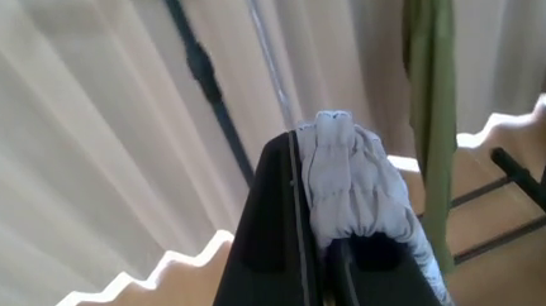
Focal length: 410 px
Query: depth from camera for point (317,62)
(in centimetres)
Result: Approx. 100.5 cm.
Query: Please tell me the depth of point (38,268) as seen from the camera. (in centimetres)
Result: Approx. 121.3 cm.
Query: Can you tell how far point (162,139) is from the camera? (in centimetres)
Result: Approx. 104.7 cm.
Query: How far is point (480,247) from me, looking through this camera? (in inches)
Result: Approx. 44.7 in.
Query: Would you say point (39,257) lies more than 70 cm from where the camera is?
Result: Yes.
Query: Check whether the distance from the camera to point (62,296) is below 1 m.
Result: No.
